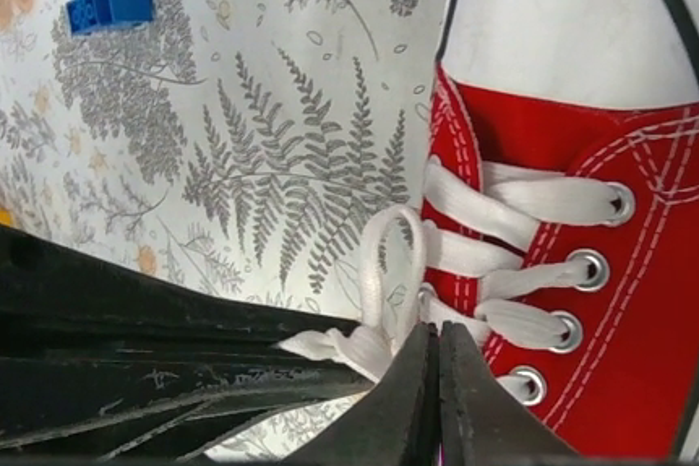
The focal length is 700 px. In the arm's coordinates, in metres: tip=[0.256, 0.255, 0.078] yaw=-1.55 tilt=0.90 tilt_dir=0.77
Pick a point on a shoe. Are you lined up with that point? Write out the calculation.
Shoe: pixel (602, 231)
Spot straight below the gripper: (503, 309)
Gap right in the image ≈ 0.019 m
Gap up in the image ≈ 0.021 m
Image right, in the arm's axes = (cos(yaw), sin(yaw)) = (cos(-1.55), sin(-1.55)) = (0.021, -1.000)
Image up, in the arm's axes = (-sin(yaw), cos(yaw)) = (1.000, 0.021)
Move = gap right · image right + gap up · image up = 0.019 · (0.021, -1.000) + 0.021 · (1.000, 0.021) = (0.021, -0.019) m
New position = tip + move = (0.256, 0.255) + (0.021, -0.019) = (0.277, 0.236) m
Distance to move = √(0.021² + (-0.019)²) = 0.028 m
Lined up (within 0.02 m)? 0.028 ≥ 0.02, so no
